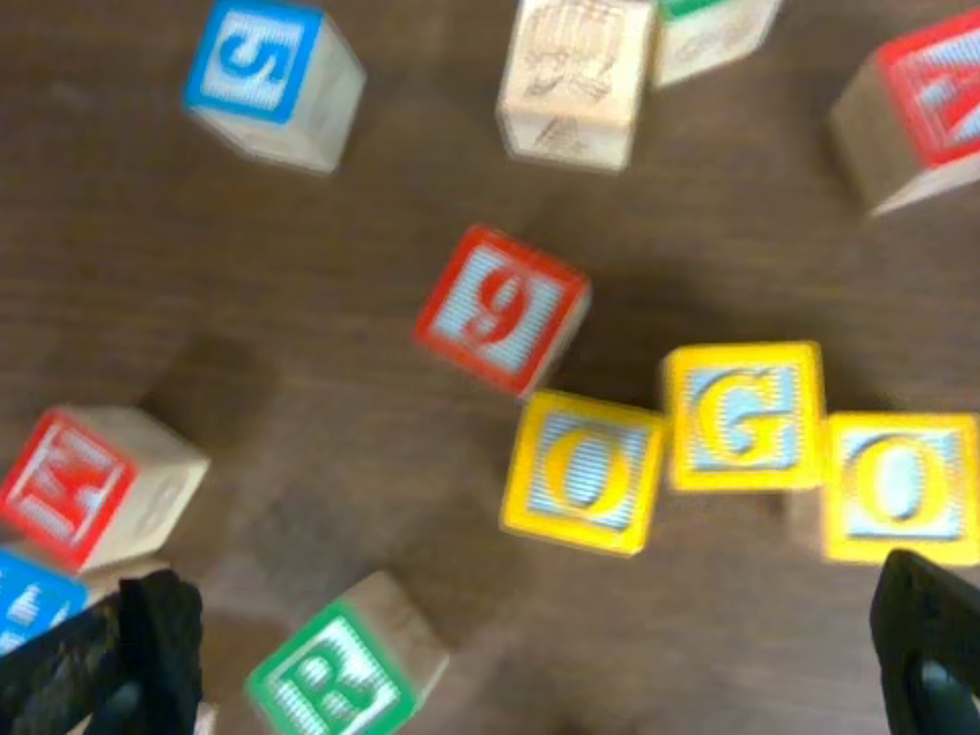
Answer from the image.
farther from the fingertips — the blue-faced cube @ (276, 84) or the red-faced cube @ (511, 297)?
blue-faced cube
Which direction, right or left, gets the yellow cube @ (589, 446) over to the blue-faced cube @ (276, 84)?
left
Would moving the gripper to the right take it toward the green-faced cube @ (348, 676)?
No.
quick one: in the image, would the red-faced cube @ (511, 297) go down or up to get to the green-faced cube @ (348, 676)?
down
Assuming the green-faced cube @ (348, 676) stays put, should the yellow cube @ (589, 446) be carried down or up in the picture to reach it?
down
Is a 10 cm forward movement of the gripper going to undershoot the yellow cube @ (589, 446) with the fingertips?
No.
